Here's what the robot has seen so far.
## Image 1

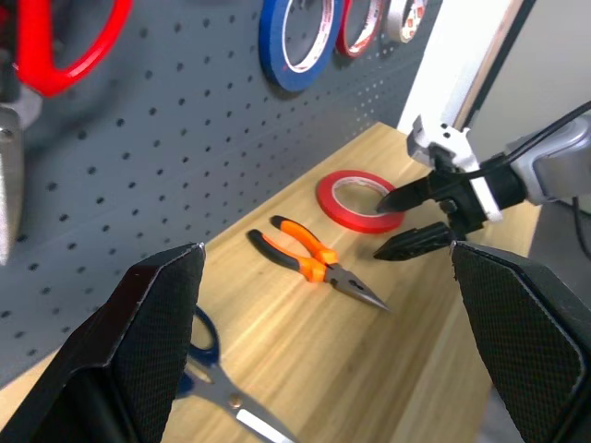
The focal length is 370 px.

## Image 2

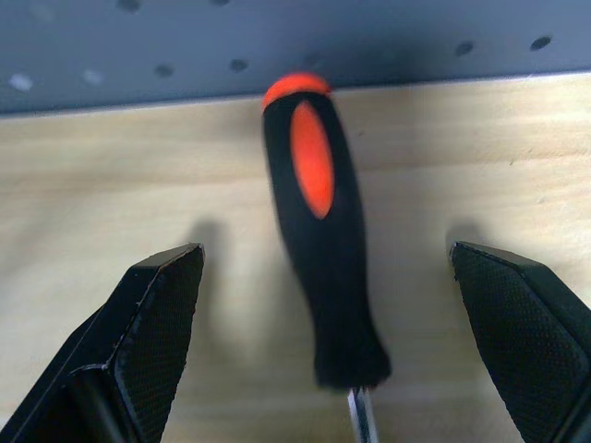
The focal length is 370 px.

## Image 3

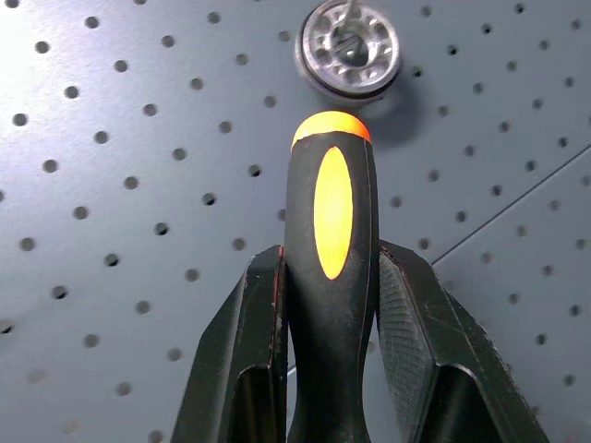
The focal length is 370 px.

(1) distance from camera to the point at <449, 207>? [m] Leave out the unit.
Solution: 0.196
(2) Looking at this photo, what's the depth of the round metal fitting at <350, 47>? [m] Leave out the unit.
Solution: 0.171
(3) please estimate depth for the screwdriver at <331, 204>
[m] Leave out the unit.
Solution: 0.087
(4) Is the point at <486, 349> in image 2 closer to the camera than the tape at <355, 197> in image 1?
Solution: yep
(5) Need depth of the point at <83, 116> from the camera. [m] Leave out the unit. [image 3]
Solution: 0.175
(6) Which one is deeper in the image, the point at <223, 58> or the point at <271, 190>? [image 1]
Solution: point at <271, 190>
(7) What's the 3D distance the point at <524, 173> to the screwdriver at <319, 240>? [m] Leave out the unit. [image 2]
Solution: 0.077
